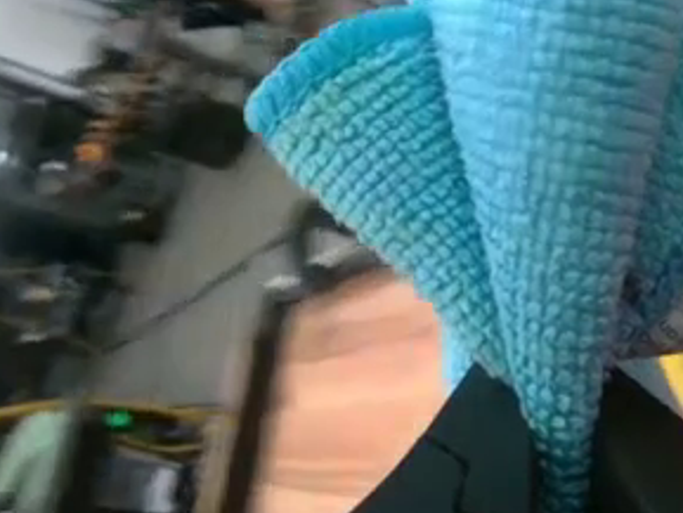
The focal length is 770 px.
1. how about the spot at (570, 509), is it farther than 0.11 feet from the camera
Yes.
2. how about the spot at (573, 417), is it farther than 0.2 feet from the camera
Yes.
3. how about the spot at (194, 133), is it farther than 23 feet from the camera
No.
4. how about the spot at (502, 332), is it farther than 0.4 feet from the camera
No.
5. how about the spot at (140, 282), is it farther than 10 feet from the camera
Yes.
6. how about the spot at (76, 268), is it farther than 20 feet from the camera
No.
